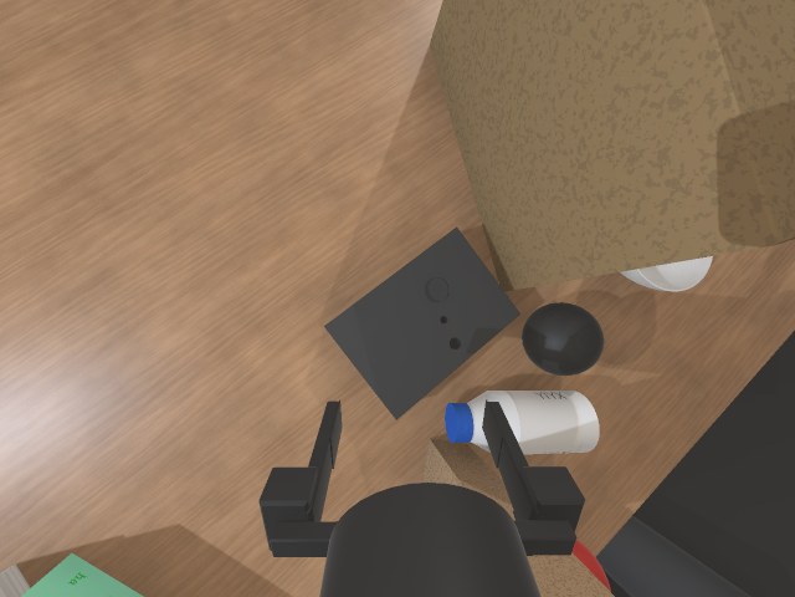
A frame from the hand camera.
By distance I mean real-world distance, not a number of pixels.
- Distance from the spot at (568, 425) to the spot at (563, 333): 7 centimeters
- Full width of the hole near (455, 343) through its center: 1 centimeter
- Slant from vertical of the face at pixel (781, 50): 90°
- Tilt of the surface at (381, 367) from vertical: 90°
